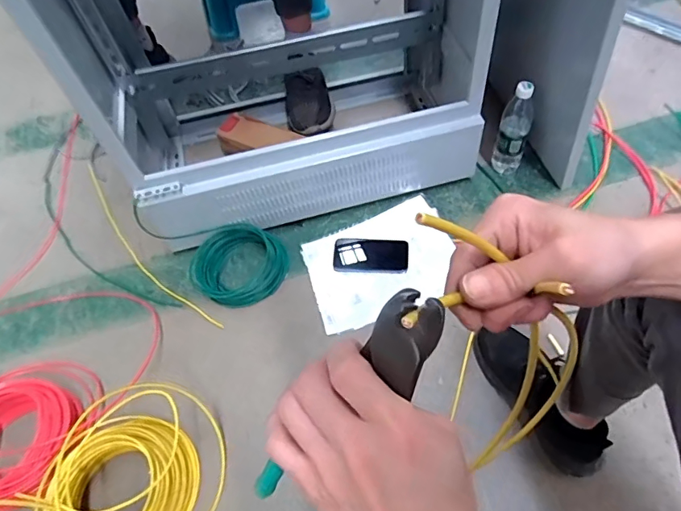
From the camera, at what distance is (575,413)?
24.20 inches

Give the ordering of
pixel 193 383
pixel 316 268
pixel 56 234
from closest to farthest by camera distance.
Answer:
pixel 193 383 → pixel 316 268 → pixel 56 234

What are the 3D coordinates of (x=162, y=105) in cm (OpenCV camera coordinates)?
(-42.1, -35.8, 115.0)

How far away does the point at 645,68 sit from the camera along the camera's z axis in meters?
1.228

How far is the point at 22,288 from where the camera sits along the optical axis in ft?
3.299

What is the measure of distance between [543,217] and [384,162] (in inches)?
28.55

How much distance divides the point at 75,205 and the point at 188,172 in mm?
402

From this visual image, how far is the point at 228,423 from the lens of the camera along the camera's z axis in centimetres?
84.3

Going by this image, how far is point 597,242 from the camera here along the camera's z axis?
24.9 cm

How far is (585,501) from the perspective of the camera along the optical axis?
705mm

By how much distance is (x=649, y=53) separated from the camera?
123.8cm

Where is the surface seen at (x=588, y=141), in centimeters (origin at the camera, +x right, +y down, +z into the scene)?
(61.3, -28.1, 112.3)

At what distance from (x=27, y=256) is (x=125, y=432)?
1.780ft

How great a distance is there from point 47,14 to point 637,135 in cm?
124.0

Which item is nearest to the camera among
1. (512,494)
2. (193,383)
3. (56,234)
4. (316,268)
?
(512,494)

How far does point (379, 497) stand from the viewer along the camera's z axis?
0.227 meters

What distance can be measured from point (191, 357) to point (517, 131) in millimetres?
825

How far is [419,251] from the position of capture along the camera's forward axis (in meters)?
1.009

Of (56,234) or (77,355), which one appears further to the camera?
(56,234)

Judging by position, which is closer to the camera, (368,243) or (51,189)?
(368,243)

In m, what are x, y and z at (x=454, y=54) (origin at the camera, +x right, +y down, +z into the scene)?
(0.246, -0.433, 1.001)

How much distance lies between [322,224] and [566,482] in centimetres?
67.6
